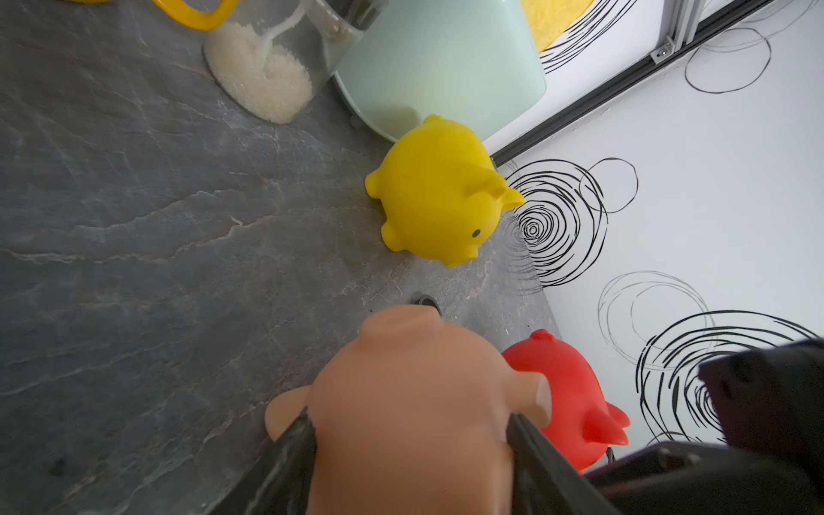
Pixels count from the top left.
planar TCP move to the yellow piggy bank at (436, 183) (inches; positive means right and down) ... [0.8, -1.5]
end effector to the yellow piggy bank at (436, 183) axial (inches) ... 6.3
left or right from the gripper to the red piggy bank at (588, 422) ... right
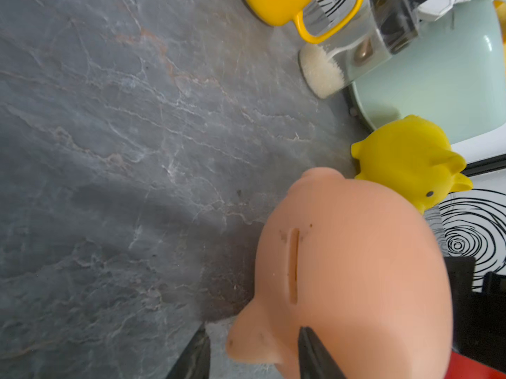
planar TCP move to the pink piggy bank at (352, 273) (inches; use signs: + is right and down) ... [1.6, -0.7]
end effector to the pink piggy bank at (352, 273) axial (inches) ... 0.5
left or right from the gripper to the yellow piggy bank at (406, 157) ... right
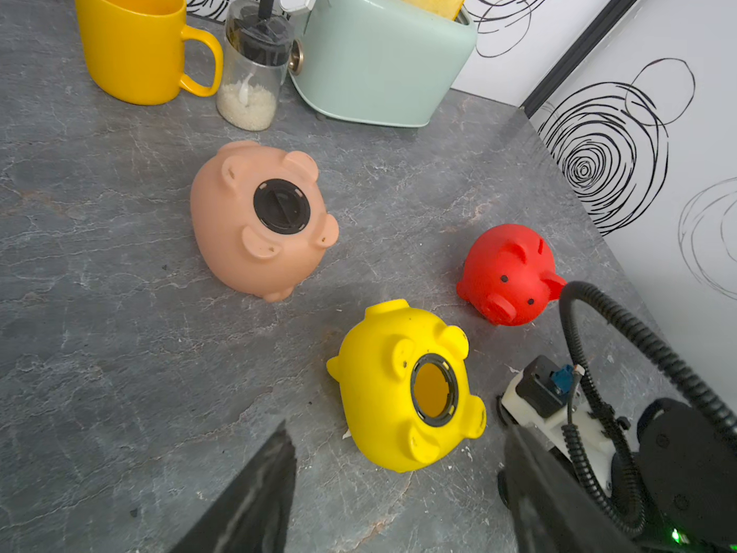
end effector to the pale pink piggy bank at (267, 230) axial (inches) ... 6.7
left or right from the gripper to the pale pink piggy bank at (267, 230) ... left
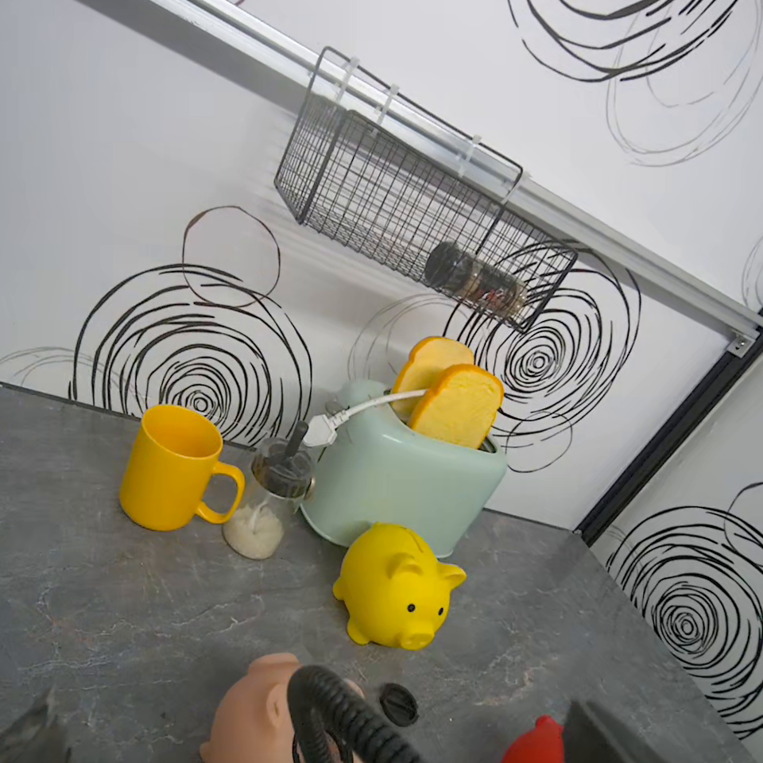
end effector to the yellow piggy bank at (393, 586) axial (inches) ... 12.6
left or right from the gripper to the yellow piggy bank at (393, 586) ... right
